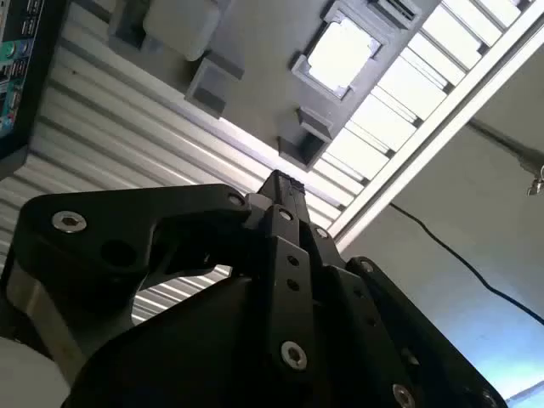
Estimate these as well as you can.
The cpu seen at <342, 53> or pixel <456, 194>, which one's closer? -> Closer: the cpu seen at <342, 53>
Check which of pixel <456, 235> and pixel <25, 147> is farther from the camera. -> I'd go with pixel <456, 235>.
camera to pixel <95, 167> distance pls
A rough figure will do. -> I'd estimate 351 millimeters.
Who is nearer to the camera, pixel <242, 239> or pixel <37, 172>? -> The closer one is pixel <242, 239>.
I want to know how far pixel <365, 175> is from the camera. A rough figure will do. -> I'd estimate 361 millimeters.
How far is pixel <456, 235> to the cpu seen at <342, 53>? A rough figure will do. -> About 1420 millimeters.
